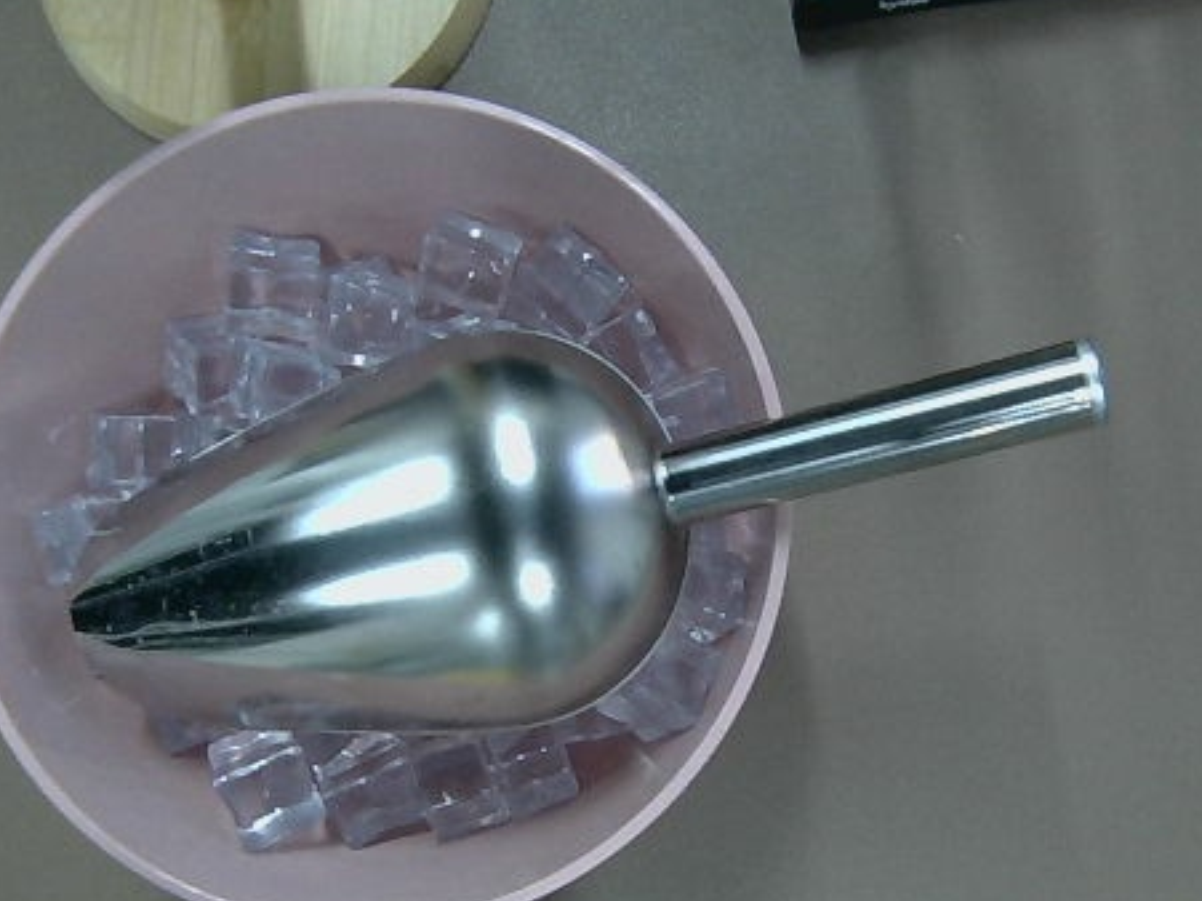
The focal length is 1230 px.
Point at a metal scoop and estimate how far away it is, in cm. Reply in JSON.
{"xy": [443, 547], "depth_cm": 27.3}
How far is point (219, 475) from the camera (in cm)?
29.5
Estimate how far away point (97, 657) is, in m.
0.308
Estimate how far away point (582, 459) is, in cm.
26.8
